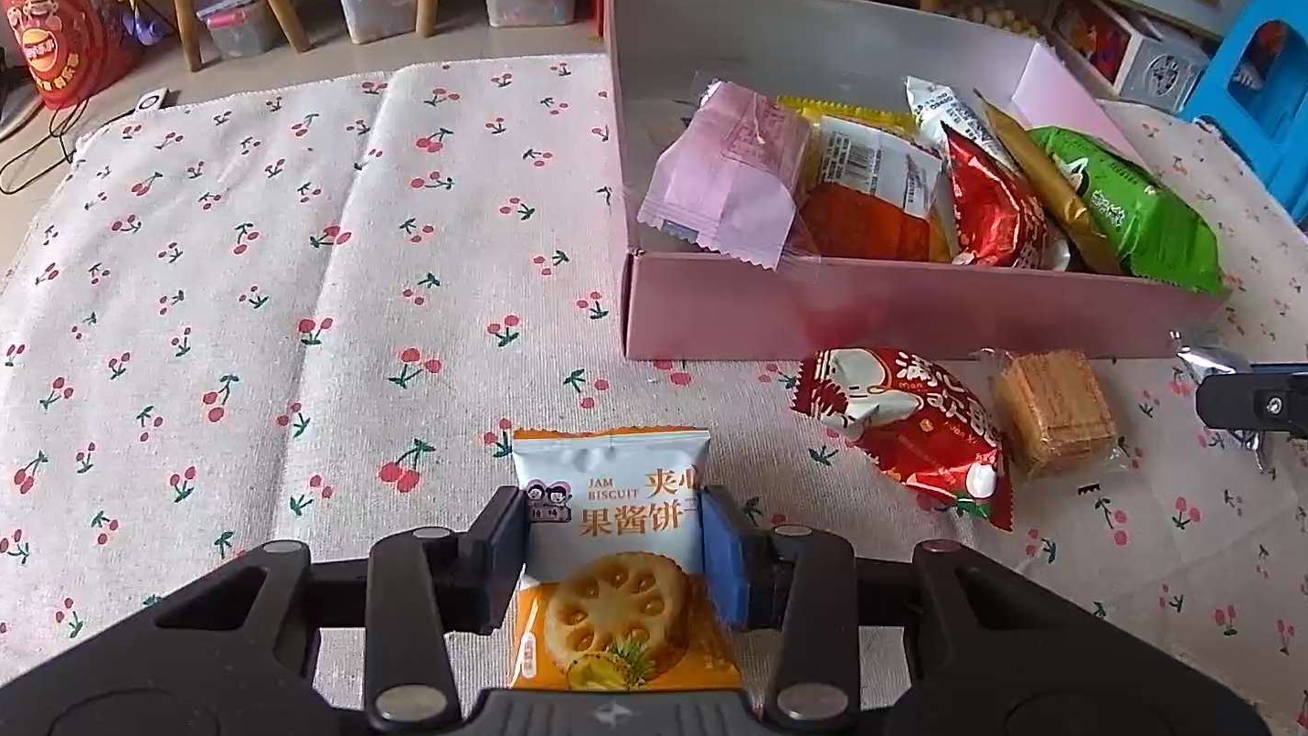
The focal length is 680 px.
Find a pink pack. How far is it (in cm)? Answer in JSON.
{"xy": [731, 173], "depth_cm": 17.1}
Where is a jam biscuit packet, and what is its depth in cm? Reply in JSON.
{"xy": [617, 548], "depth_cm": 13.3}
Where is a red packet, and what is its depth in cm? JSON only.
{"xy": [909, 429], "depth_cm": 16.4}
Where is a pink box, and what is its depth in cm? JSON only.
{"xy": [891, 310], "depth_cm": 18.4}
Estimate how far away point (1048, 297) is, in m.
0.180
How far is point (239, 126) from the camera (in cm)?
28.3
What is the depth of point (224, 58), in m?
0.953
